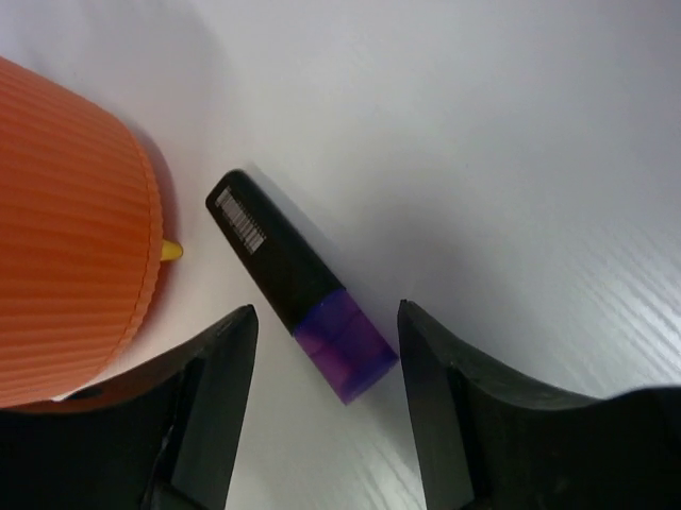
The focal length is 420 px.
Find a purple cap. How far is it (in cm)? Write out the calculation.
Pixel: (336, 335)
Opposite edges: (314, 307), (373, 383)
Span in pixels = √((373 − 314)² + (383 − 307)²) = 96 px
True span ≈ 3.2 cm
Depth = focal length × true span ÷ span in pixels = 420 × 3.2 ÷ 96 = 14.0 cm
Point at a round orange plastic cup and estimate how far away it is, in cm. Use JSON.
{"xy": [79, 191], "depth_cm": 14.5}
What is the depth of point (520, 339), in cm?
13.2
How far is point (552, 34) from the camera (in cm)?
13.6
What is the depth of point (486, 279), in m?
0.137
